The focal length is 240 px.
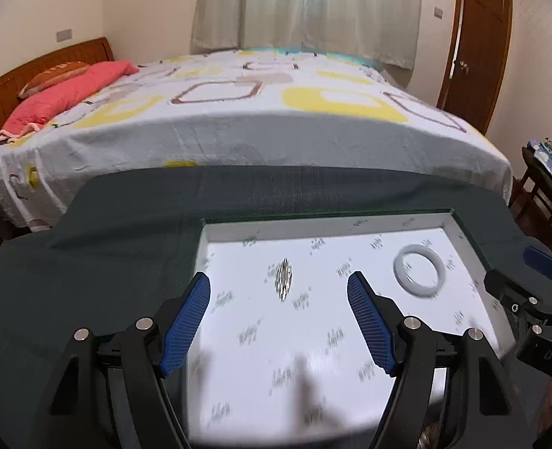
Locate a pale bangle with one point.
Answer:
(419, 270)

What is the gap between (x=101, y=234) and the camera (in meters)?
0.27

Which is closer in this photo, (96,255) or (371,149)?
(96,255)

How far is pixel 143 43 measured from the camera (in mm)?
1254

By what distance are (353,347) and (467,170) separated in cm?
48.8

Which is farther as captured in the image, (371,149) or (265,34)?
(265,34)

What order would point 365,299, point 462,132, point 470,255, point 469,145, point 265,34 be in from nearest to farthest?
point 365,299 → point 470,255 → point 469,145 → point 462,132 → point 265,34

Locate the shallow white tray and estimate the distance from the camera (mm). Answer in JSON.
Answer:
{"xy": [356, 224], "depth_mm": 266}

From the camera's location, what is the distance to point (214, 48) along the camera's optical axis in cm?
131.4

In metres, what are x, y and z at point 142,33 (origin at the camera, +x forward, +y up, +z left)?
(1.187, 1.501, 1.084)

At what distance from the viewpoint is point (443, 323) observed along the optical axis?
7.41 inches

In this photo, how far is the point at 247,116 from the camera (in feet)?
1.26

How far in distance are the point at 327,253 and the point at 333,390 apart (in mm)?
146

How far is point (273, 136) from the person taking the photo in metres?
0.39

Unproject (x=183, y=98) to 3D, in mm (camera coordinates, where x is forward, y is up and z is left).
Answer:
(486, 304, 227)

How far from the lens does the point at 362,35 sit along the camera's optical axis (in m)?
1.17

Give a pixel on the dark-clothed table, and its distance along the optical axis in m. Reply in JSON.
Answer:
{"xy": [99, 260], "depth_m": 0.234}

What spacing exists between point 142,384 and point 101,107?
2.702ft

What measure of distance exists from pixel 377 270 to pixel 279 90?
457 mm

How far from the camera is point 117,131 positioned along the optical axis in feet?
1.28
